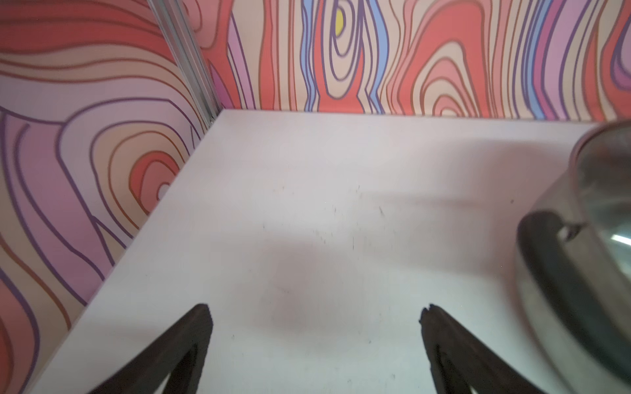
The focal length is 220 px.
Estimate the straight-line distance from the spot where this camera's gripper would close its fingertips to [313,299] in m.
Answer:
0.137

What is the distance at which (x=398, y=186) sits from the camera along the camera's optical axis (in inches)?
12.07

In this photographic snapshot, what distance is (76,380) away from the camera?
0.194 metres

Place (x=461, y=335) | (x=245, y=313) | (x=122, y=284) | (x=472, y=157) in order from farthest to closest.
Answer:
(x=472, y=157) → (x=122, y=284) → (x=245, y=313) → (x=461, y=335)

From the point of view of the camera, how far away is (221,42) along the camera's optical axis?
39.1 cm

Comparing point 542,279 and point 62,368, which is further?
point 62,368

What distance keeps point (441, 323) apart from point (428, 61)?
1.351 ft

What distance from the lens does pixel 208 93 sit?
0.438m

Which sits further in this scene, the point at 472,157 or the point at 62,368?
the point at 472,157

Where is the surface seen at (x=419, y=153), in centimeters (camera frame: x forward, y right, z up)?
(34.7, 16.2, 6.0)

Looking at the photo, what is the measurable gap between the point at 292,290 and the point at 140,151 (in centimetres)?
30.3

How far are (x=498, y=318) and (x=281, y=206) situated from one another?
0.252 meters

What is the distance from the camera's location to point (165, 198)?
0.315 metres

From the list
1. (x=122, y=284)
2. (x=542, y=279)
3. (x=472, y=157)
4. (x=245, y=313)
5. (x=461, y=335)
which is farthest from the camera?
(x=472, y=157)

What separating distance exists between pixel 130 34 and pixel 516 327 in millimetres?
549

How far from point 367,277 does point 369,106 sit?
323 mm

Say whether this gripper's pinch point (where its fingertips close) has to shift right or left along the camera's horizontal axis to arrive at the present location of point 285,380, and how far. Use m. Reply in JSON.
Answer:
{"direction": "left", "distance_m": 0.027}

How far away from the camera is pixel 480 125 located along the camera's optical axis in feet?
1.255

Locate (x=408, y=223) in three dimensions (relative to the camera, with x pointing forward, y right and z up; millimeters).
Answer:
(271, 112, -34)

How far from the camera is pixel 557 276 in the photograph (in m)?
0.108

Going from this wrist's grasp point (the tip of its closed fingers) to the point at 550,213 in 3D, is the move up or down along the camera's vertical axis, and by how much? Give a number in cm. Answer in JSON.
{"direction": "up", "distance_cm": 3.9}

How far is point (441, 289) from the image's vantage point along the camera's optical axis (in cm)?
22.3

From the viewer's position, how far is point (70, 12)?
237 mm

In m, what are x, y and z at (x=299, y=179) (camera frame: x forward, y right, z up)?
(0.324, -0.025, 0.020)

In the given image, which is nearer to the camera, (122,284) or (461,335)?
(461,335)

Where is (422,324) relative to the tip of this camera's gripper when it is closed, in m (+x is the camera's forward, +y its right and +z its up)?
(0.001, 0.046, -0.003)

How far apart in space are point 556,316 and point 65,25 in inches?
18.08
